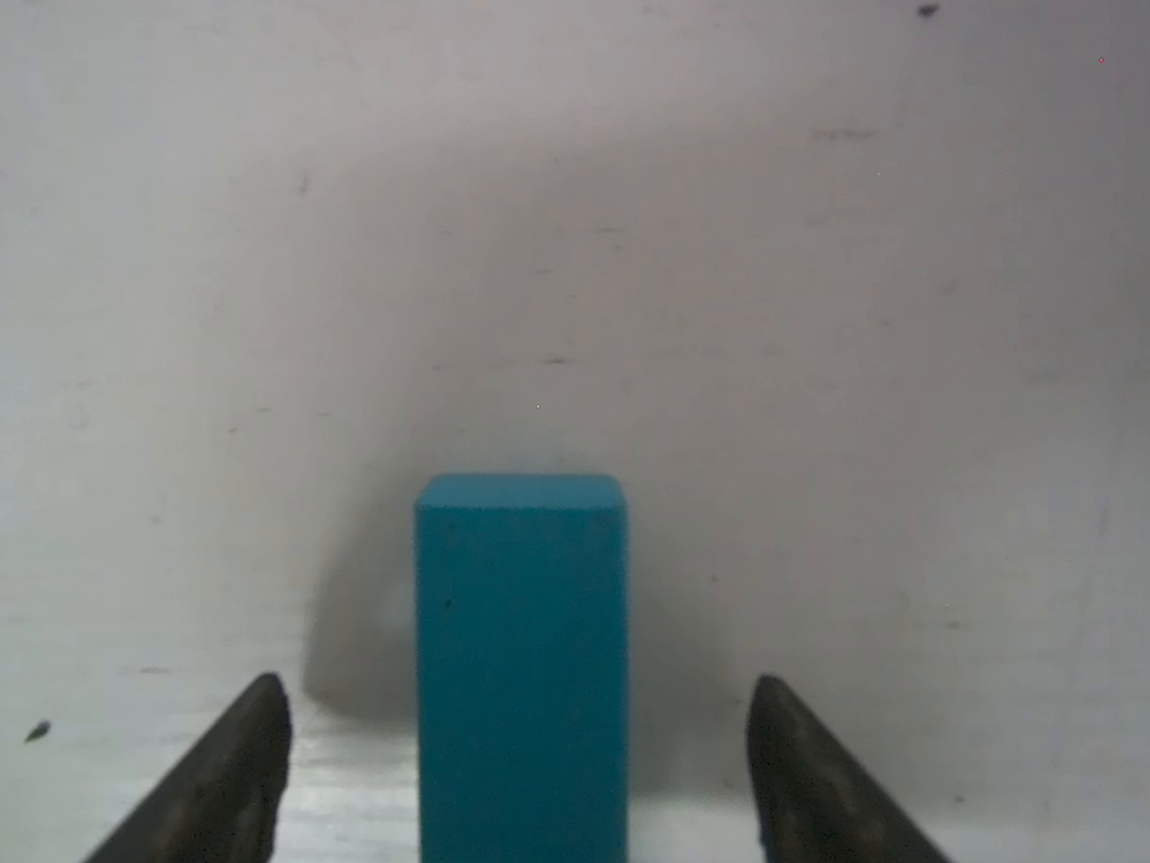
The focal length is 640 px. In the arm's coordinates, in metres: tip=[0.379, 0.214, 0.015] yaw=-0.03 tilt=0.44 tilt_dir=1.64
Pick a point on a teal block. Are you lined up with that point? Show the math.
Teal block: at (522, 669)
Going straight down, the gripper lands at: (507, 712)
Offset right in the picture ≈ 0.003 m
Offset up in the picture ≈ 0.010 m
Picture right, in the arm's axes = (cos(yaw), sin(yaw)) = (cos(-0.03), sin(-0.03)) = (1.000, -0.030)
Picture up, in the arm's axes = (-sin(yaw), cos(yaw)) = (0.030, 1.000)
Move = offset right × picture right + offset up × picture up = 0.003 × (1.000, -0.030) + 0.010 × (0.030, 1.000) = (0.003, 0.010) m
Goal = tip + move = (0.379, 0.214) + (0.003, 0.010) = (0.382, 0.224) m
Length of the move = √(0.003² + 0.010²) = 0.010 m
Lined up (within 0.02 m)? 0.010 < 0.02, so yes
